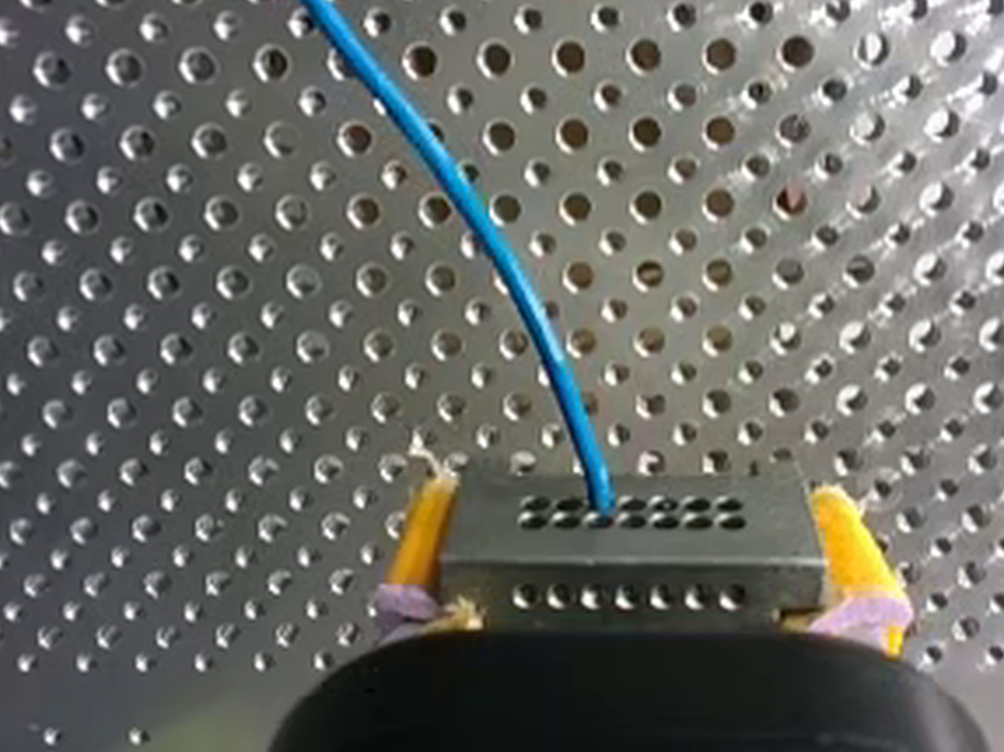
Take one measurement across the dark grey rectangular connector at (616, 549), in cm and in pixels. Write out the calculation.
Physical span ≈ 4.1 cm
Edges: (442, 549), (820, 549)
Apparent span = 820 − 442 = 378 px
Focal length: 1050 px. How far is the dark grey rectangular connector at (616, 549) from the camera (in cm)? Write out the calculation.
Distance = focal length × physical span / apparent span = 1050 × 4.1 / 378 = 11.4 cm
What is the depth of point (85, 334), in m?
0.313
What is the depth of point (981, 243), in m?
0.298
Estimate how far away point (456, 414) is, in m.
0.322
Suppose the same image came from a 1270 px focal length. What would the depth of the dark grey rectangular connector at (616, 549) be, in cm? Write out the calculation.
Distance = focal length × physical span / apparent span = 1270 × 4.1 / 378 = 13.8 cm
